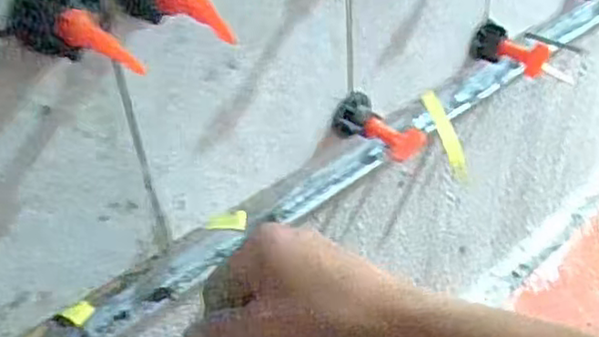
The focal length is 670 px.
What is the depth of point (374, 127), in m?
0.43
